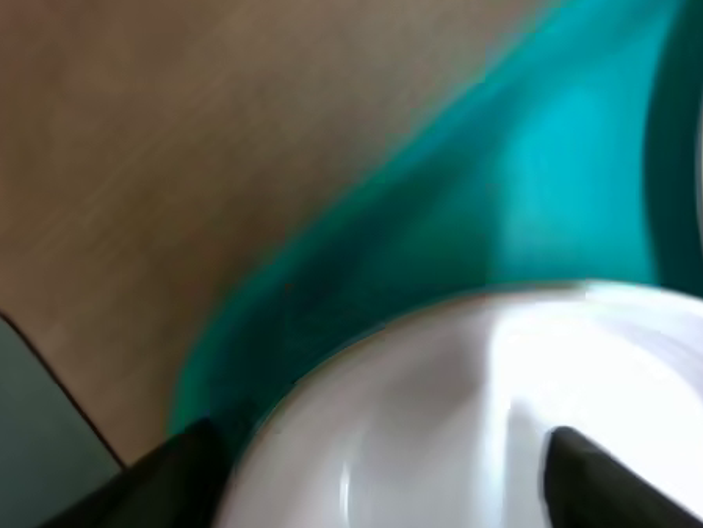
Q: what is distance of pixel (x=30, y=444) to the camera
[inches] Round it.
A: around 5 in
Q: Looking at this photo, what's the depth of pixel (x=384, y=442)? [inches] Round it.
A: around 4 in
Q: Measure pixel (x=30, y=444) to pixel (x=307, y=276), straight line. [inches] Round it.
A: around 3 in
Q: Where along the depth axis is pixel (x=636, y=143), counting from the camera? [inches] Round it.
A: around 5 in
